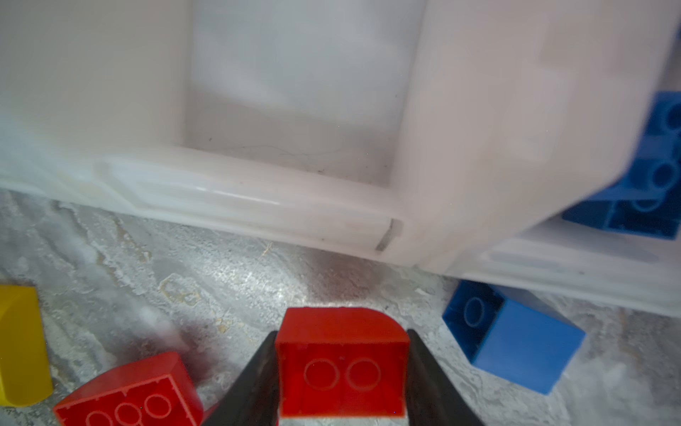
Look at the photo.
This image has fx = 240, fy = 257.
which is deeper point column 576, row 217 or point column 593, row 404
Point column 593, row 404.
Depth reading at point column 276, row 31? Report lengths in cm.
10.5 centimetres.
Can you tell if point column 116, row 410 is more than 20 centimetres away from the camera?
No.
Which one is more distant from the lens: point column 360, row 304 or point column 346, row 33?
Point column 360, row 304.
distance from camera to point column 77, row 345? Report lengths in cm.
13.7 centimetres.
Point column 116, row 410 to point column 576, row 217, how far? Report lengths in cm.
23.6 centimetres.
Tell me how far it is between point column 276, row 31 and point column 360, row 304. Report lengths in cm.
13.1 centimetres.
